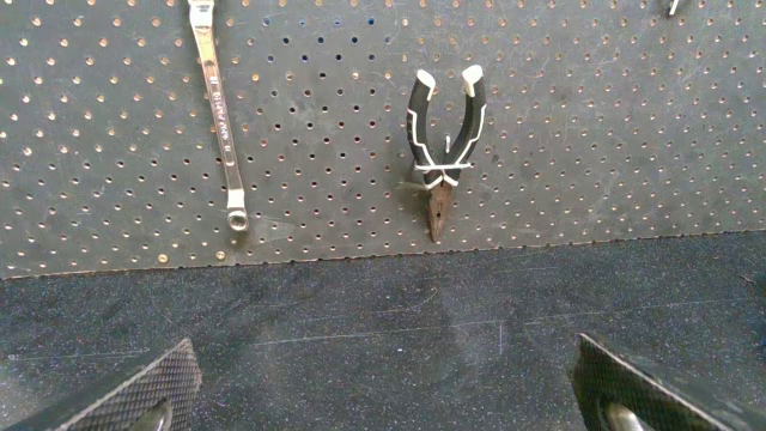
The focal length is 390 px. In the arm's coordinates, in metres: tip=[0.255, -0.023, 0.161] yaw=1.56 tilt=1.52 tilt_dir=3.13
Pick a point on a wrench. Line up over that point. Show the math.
Wrench: at (217, 109)
Where the gripper would land: below the image
Offset right in the image ≈ -0.130 m
Offset up in the image ≈ 0.233 m
Image right, in the arm's axes = (cos(yaw), sin(yaw)) = (cos(1.56), sin(1.56)) = (0.011, 1.000)
Image up, in the arm's axes = (-sin(yaw), cos(yaw)) = (-1.000, 0.011)
Move = offset right × image right + offset up × image up = -0.130 × (0.011, 1.000) + 0.233 × (-1.000, 0.011) = (-0.234, -0.127) m
New position = tip + move = (0.255, -0.023) + (-0.234, -0.127) = (0.021, -0.150) m
Distance to move = √((-0.234)² + (-0.127)²) = 0.266 m
Lined up already (within 0.02 m)? 0.266 ≥ 0.02, so no
